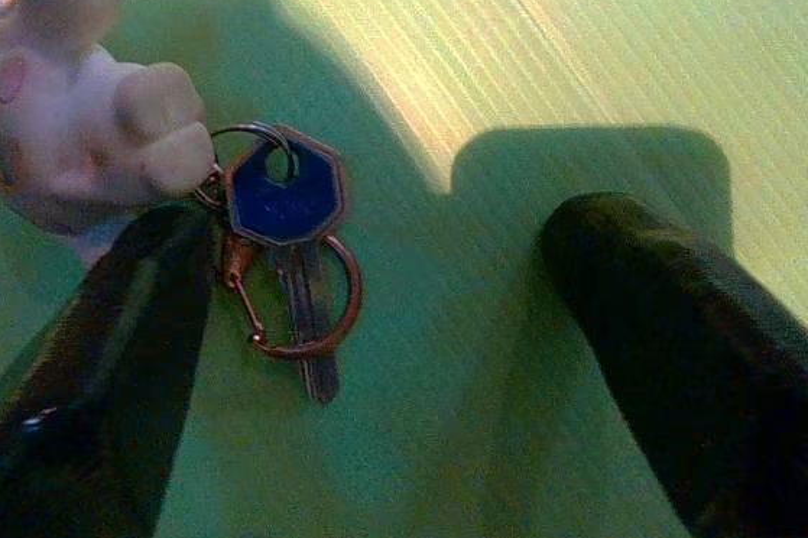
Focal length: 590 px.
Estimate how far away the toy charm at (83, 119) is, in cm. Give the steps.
Physical size ~ 3.6 cm
Endpoints: (9, 7), (141, 207)
Size in pixels = sqrt((141 - 9)**2 + (207 - 7)**2) = 240 px
Distance = focal length * physical size / size in pixels = 590 * 3.6 / 240 = 8.8 cm
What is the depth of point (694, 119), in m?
0.100
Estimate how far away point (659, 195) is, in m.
0.101
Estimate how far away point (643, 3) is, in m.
0.100
